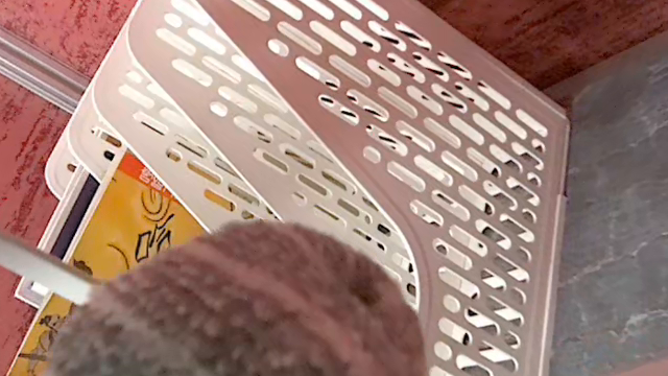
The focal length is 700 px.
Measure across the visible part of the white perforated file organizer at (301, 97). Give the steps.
Real size ≈ 28.7 cm
Opposite edges: (127, 21), (554, 271)
Size in the image = √((554 − 127)² + (271 − 21)²) = 495 px
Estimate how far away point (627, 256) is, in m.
0.375
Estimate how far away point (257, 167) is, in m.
0.427
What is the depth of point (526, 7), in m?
0.491
